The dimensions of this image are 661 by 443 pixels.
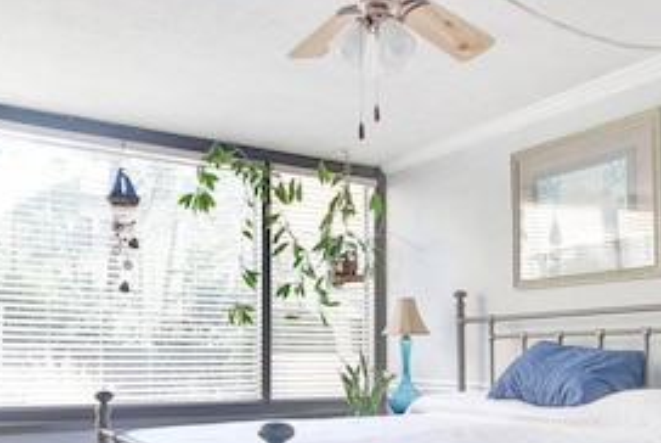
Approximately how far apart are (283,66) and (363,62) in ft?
4.10

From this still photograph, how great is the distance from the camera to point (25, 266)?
14.6ft

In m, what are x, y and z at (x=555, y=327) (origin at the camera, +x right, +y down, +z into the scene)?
(1.25, 0.59, 3.97)

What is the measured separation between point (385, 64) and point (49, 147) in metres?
2.83

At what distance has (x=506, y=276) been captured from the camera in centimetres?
438

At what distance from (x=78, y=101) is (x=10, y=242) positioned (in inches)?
34.7

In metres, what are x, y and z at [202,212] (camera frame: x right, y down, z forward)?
(-0.80, -0.03, 4.96)

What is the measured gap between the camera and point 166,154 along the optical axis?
16.2 ft

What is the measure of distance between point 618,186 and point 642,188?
15cm

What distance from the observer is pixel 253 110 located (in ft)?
14.7

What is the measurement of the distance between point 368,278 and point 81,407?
2.13m

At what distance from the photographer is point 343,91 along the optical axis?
13.5 feet

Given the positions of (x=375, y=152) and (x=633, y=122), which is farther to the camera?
(x=375, y=152)

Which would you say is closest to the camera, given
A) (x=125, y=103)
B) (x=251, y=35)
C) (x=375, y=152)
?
(x=251, y=35)

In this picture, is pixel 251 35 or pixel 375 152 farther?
pixel 375 152

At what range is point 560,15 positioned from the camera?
3122 mm

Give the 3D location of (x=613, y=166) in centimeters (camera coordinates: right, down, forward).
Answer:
(144, -27, 370)

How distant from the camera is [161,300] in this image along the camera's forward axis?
4758 mm

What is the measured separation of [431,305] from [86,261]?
218 cm

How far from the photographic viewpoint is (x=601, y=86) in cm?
381

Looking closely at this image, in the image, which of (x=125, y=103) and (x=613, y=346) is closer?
(x=613, y=346)

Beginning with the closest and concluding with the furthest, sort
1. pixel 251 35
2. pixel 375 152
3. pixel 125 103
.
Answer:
pixel 251 35
pixel 125 103
pixel 375 152

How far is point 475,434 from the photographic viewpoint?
2813 millimetres
